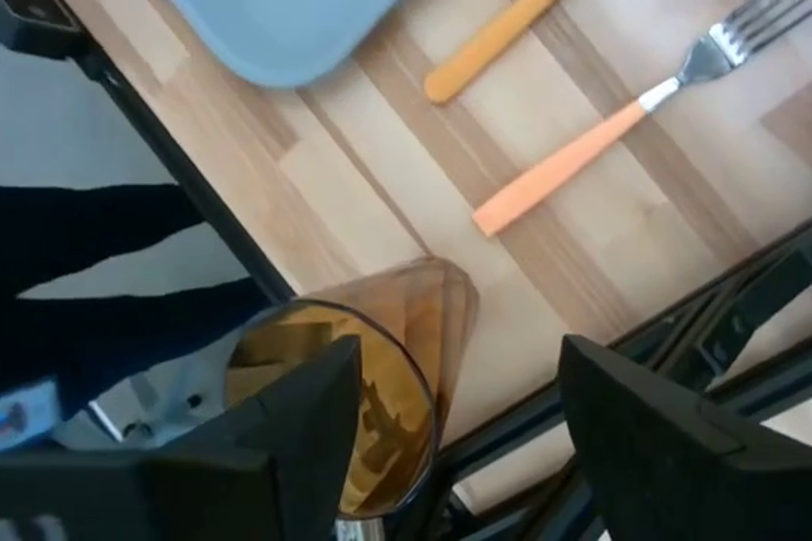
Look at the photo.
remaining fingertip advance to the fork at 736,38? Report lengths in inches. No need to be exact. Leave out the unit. 7
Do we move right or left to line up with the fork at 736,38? right
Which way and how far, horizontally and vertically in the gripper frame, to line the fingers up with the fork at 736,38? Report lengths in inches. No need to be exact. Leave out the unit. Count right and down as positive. (6, -3)
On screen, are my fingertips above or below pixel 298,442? above
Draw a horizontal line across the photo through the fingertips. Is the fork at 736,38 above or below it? above
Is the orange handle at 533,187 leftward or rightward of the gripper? right
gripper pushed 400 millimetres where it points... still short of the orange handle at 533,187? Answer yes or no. no
